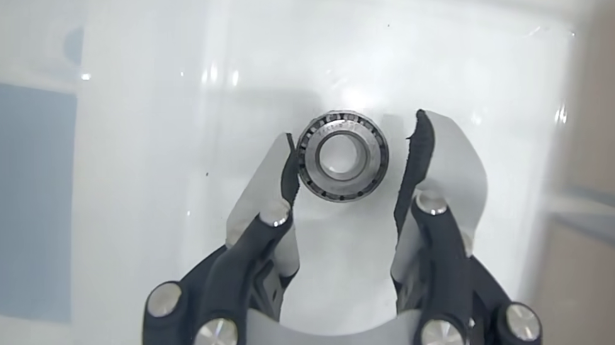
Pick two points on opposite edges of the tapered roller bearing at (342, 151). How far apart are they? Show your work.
Real size ~ 3.9 cm
Opposite edges: (341, 111), (345, 201)
Apparent size = sqrt((345 - 341)**2 + (201 - 111)**2) = 90 px
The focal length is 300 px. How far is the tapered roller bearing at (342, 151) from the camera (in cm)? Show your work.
Distance from the camera = focal length * real size / apparent size = 300 * 3.9 / 90 = 13.0 cm
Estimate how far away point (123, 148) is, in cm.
13.2
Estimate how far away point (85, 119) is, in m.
0.130
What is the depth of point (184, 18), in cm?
12.8
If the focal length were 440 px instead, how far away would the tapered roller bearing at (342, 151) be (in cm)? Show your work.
Distance from the camera = focal length * real size / apparent size = 440 * 3.9 / 90 = 19.1 cm
